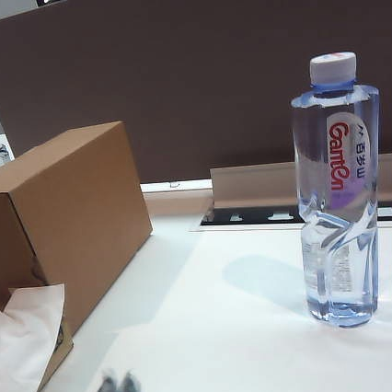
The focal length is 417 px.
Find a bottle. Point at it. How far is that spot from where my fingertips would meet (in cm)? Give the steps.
Where the fingertips would meet: at (121, 382), depth ~ 9.6 cm
Bottle: at (339, 193), depth ~ 32.6 cm
Forward = object depth - fingertip depth = 32.6 - 9.6 = 23.0 cm
Right of the fingertips ~ 14.7 cm
Down from the fingertips ~ -5.7 cm
Straight-line distance = sqrt(forward**2 + right**2 + down**2) = sqrt(23.0**2 + 14.7**2 + (-5.7)**2) = 27.9 cm
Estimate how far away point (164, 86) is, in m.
0.665
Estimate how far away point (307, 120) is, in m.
0.313
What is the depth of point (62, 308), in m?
0.402
